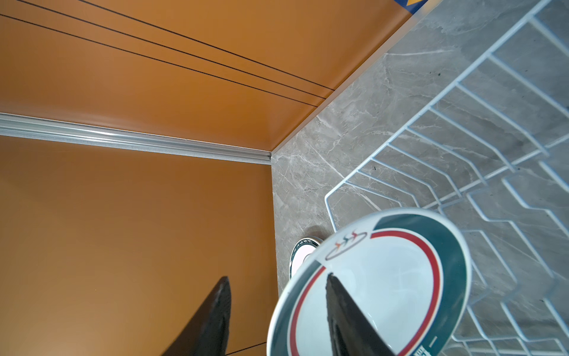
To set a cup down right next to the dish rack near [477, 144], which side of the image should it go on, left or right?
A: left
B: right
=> B
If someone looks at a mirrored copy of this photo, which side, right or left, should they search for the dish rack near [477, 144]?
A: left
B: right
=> A
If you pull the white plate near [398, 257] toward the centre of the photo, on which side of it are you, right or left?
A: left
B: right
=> A
